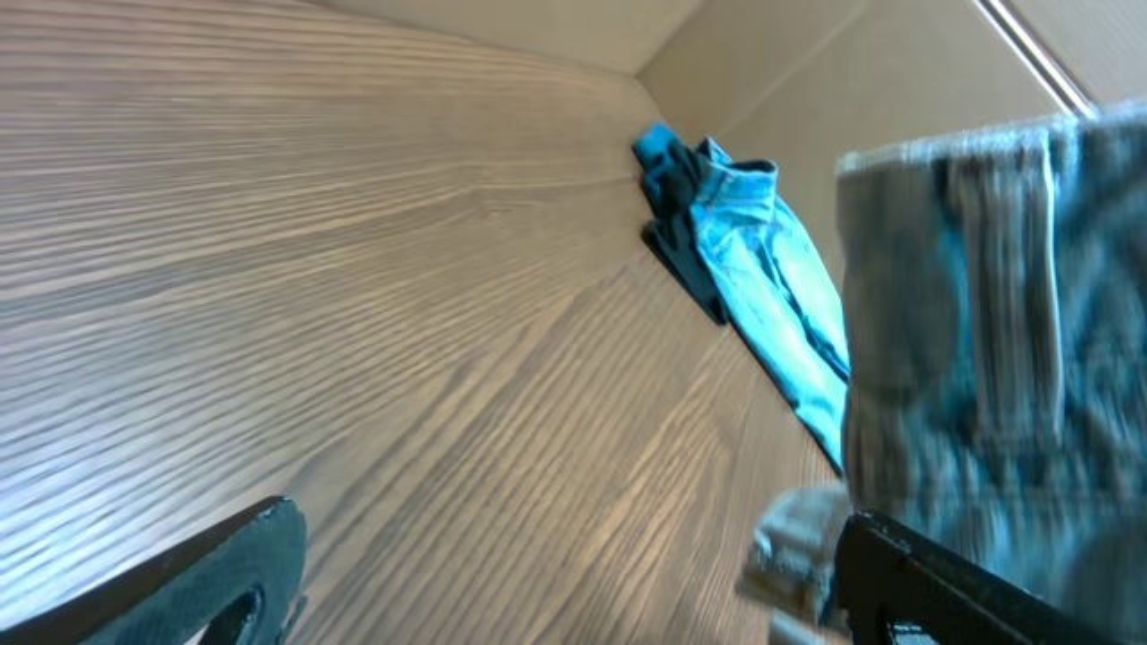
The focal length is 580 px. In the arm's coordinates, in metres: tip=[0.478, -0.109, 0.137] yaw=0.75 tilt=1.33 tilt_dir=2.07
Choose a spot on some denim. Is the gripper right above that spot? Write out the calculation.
Denim: pixel (993, 215)
Going straight down, the gripper lands: below the picture
Offset right in the picture ≈ 0.032 m
Offset up in the picture ≈ 0.046 m
Picture right, in the arm's axes = (cos(yaw), sin(yaw)) = (cos(0.75), sin(0.75)) = (0.732, 0.682)
Picture up, in the arm's axes = (-sin(yaw), cos(yaw)) = (-0.682, 0.732)
Move = offset right × picture right + offset up × picture up = 0.032 × (0.732, 0.682) + 0.046 × (-0.682, 0.732) = (-0.008, 0.055) m
Target = tip + move = (0.478, -0.109) + (-0.008, 0.055) = (0.470, -0.054) m
Distance to move = √((-0.008)² + 0.055²) = 0.056 m
Lined up (within 0.02 m)? 0.056 ≥ 0.02, so no
